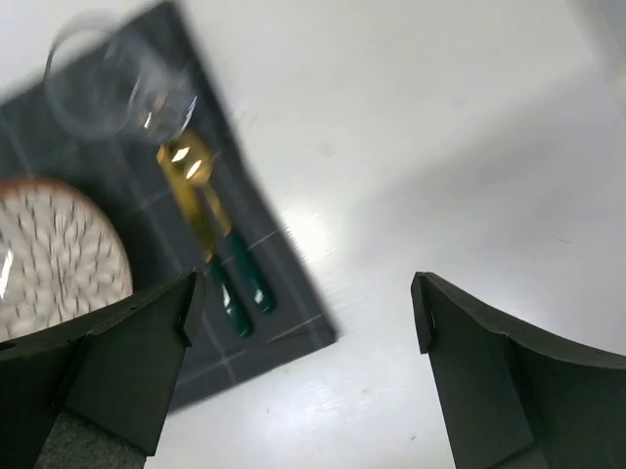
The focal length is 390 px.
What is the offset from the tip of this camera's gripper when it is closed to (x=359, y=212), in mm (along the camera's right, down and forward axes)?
(39, -36, 194)

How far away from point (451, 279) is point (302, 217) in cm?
14.3

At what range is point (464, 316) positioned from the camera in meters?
0.102

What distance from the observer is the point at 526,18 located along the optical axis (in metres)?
0.308

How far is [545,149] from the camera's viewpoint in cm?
31.4

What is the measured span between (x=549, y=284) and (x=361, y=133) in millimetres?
206

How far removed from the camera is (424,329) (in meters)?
0.140

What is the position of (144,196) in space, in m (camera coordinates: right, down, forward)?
(-0.172, -0.034, 0.371)

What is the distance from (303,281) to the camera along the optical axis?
352mm

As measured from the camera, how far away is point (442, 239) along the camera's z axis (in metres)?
0.334

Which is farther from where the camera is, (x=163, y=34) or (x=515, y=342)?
(x=163, y=34)

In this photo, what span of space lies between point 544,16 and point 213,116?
0.291m

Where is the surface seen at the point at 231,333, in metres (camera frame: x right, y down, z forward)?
(-0.087, 0.099, 0.370)

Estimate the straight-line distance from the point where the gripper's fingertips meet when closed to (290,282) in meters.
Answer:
0.209

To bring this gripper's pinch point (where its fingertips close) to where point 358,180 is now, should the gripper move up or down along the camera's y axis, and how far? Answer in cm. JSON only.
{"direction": "up", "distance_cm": 6.5}

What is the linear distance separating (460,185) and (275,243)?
6.72 inches

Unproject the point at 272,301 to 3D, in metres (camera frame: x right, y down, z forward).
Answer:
(-0.046, 0.065, 0.358)

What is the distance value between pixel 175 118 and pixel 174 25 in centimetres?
8.6

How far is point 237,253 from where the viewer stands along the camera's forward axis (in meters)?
0.359

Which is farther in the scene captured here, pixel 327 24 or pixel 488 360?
pixel 327 24

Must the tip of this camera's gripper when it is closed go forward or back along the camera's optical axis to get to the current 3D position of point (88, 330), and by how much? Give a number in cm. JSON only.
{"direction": "back", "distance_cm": 6.2}

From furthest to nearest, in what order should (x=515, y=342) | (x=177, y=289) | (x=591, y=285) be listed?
1. (x=591, y=285)
2. (x=177, y=289)
3. (x=515, y=342)

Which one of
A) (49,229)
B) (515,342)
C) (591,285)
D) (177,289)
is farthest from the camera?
(49,229)

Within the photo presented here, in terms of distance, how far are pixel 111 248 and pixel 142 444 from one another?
311 mm

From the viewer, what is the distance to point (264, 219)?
353mm

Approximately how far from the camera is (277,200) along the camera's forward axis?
354 millimetres

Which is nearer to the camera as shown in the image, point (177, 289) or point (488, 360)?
point (488, 360)
